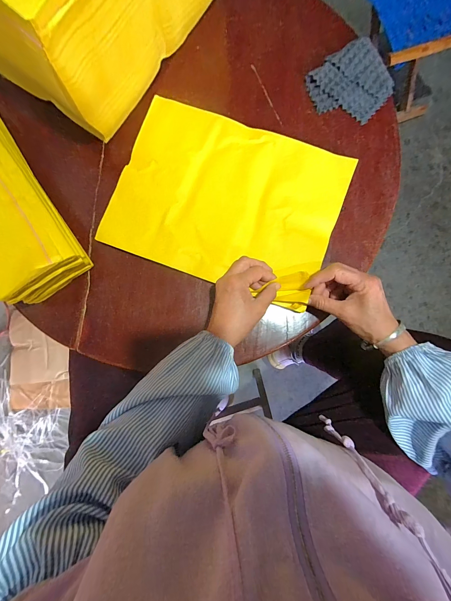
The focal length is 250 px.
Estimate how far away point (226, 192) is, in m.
0.396
